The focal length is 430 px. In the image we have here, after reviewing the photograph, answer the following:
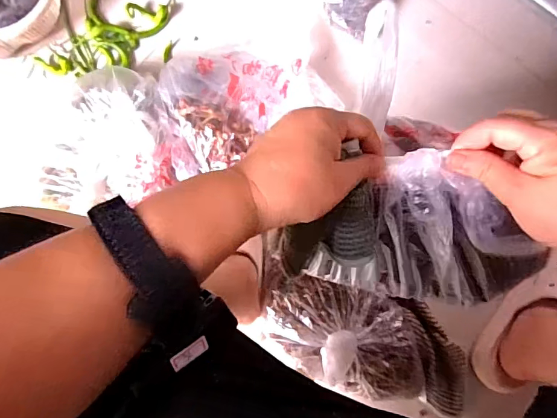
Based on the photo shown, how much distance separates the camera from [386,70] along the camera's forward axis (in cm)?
33.2

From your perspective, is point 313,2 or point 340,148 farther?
point 313,2

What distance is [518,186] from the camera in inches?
10.24

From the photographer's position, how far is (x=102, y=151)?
0.600 m

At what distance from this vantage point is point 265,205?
0.242m

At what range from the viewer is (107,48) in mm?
697

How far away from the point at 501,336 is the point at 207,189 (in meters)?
0.548

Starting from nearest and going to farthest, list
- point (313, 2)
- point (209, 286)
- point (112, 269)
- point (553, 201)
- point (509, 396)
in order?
point (112, 269)
point (553, 201)
point (209, 286)
point (509, 396)
point (313, 2)

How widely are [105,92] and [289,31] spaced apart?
29.5cm

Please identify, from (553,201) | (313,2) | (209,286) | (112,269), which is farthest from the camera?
(313,2)

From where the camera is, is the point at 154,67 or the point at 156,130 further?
the point at 154,67

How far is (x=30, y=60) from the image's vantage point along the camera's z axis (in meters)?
0.700

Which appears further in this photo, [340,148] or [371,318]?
[371,318]

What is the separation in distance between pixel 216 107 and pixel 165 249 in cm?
42.7

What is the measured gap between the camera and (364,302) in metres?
0.596

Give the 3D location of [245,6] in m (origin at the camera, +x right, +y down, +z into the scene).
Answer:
(-0.054, -0.329, 0.688)

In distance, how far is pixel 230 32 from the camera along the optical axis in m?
0.695

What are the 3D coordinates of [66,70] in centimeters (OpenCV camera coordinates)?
(-34.8, -22.7, 69.9)

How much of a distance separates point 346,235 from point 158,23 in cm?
54.3

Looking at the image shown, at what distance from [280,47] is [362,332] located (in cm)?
44.8

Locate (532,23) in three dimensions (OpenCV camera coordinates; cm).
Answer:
(39.3, -28.7, 65.6)

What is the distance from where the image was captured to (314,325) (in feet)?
1.902

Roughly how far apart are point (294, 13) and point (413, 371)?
560 mm
